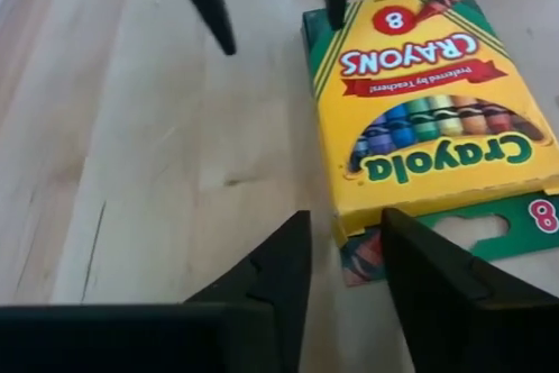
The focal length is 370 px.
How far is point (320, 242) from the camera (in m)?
0.10
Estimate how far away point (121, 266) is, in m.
0.11
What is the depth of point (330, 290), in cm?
9.5
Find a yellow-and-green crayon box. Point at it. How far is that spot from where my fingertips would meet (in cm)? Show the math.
Where the fingertips would meet: at (355, 232), depth ≈ 10.9 cm
Yellow-and-green crayon box: at (440, 143), depth ≈ 10.1 cm
Ahead = object depth - fingertip depth = 10.1 - 10.9 = -0.8 cm
Right of the fingertips ≈ 2.3 cm
Down from the fingertips ≈ -2.6 cm
Distance = sqrt(ahead^2 + right^2 + down^2) = sqrt((-0.8)^2 + 2.3^2 + (-2.6)^2) = 3.6 cm
